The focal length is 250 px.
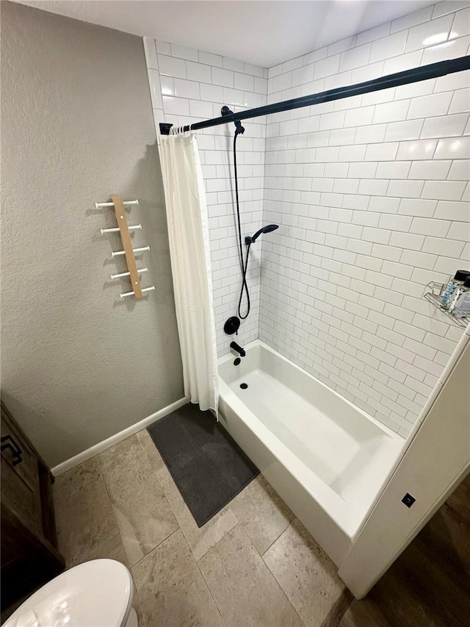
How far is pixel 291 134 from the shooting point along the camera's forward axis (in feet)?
5.25

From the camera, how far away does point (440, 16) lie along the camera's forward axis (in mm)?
963

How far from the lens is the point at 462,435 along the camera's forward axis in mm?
605

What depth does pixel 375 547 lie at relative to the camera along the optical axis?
960mm

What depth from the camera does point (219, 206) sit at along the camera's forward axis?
68.2 inches

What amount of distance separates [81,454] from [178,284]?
135 cm

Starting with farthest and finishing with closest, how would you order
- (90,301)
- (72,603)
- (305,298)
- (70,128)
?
(305,298) → (90,301) → (70,128) → (72,603)

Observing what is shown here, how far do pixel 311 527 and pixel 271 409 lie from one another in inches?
32.3

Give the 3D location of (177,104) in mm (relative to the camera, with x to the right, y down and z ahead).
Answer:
(-314, -1141, 1342)

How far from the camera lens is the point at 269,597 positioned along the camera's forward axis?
1.18 meters

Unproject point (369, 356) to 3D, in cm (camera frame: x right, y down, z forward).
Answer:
(86, 27, 158)

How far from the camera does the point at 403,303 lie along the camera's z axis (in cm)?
134

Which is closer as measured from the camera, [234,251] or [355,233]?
[355,233]

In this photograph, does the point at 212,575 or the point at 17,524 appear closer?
the point at 17,524

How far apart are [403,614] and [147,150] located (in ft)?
8.45

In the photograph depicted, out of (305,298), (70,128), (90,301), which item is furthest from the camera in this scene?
(305,298)

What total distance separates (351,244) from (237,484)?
168 centimetres

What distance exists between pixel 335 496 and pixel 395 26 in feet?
7.20

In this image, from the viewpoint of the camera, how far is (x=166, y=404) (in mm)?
2033

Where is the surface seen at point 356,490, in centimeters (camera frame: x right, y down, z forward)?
(73, 107, 148)

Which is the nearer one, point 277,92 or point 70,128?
point 70,128

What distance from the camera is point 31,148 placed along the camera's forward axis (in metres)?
1.04

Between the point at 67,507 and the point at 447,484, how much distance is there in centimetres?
193
